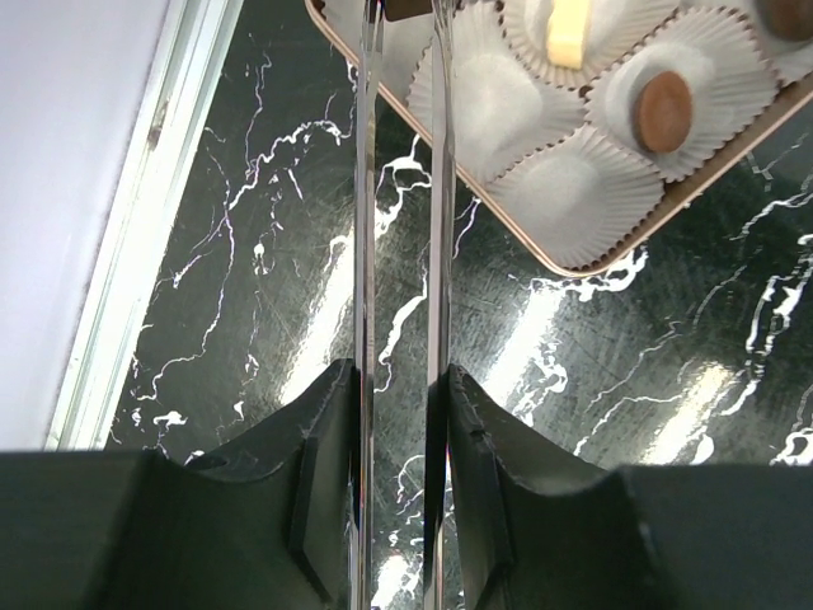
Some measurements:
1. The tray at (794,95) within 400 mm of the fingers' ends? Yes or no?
yes
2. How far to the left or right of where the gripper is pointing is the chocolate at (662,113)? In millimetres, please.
122 mm right
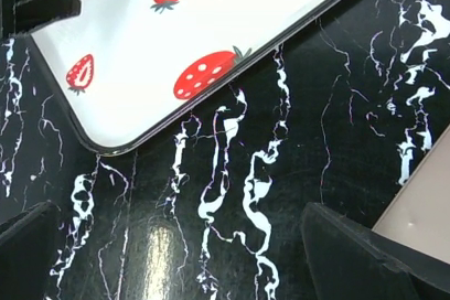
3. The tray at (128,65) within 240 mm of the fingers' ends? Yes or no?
no
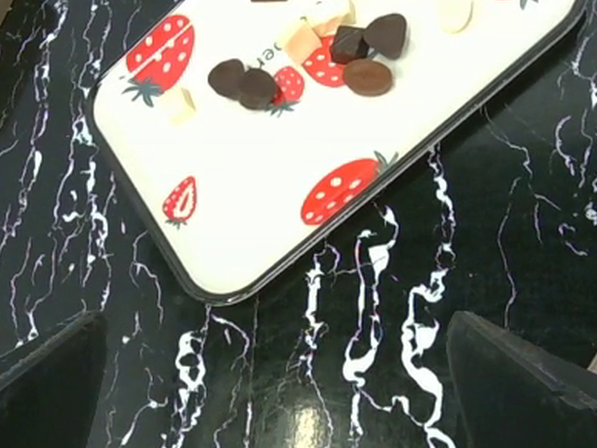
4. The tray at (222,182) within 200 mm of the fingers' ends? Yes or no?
no
